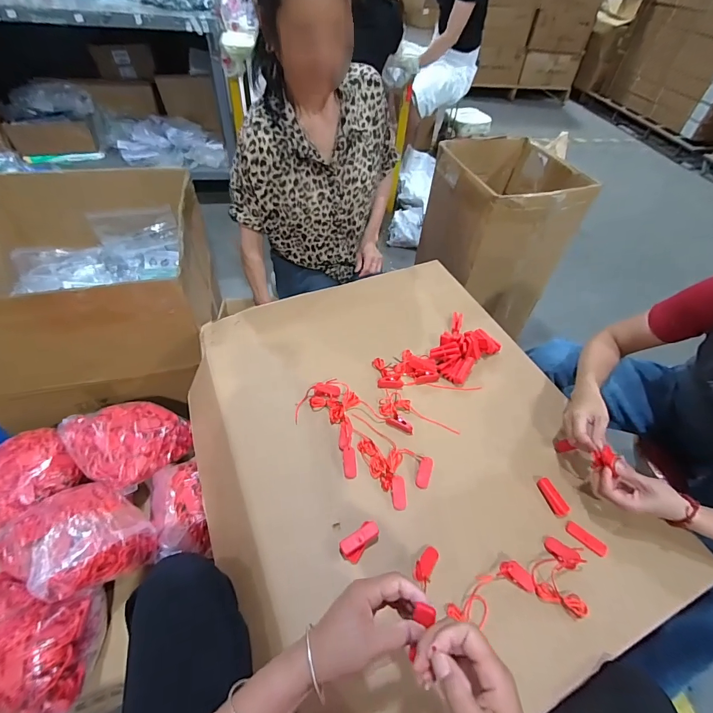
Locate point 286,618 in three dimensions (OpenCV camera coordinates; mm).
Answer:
(-93, 351, 509)

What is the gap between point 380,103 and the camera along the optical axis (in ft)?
2.755

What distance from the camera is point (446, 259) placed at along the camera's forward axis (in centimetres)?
118.8

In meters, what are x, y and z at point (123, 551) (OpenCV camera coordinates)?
(-0.379, 0.317, 0.616)

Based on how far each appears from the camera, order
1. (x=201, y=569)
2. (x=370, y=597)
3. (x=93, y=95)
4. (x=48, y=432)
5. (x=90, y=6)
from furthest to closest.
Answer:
(x=93, y=95)
(x=90, y=6)
(x=48, y=432)
(x=201, y=569)
(x=370, y=597)

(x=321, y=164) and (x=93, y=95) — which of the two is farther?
(x=93, y=95)

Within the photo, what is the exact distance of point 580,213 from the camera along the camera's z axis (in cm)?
106.4

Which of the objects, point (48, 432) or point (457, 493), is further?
point (48, 432)

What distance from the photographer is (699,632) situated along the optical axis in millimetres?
598

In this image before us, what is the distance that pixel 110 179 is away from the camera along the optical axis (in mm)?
1211

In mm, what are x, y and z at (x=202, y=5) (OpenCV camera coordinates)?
(-629, -1437, 1554)

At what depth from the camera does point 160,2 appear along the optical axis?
154.0 cm

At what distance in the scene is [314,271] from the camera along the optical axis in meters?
1.038

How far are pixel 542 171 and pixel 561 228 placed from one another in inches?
9.45

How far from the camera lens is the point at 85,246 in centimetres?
125.0

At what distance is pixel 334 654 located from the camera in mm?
341

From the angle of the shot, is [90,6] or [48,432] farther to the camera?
[90,6]

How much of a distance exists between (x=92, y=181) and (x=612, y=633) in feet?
5.378

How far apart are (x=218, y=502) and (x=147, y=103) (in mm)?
2213

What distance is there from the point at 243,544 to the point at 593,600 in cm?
52.5

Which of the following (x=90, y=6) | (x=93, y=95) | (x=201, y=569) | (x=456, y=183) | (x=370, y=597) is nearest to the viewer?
(x=370, y=597)

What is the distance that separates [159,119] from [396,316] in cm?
179.2

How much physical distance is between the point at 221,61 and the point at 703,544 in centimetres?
207.2
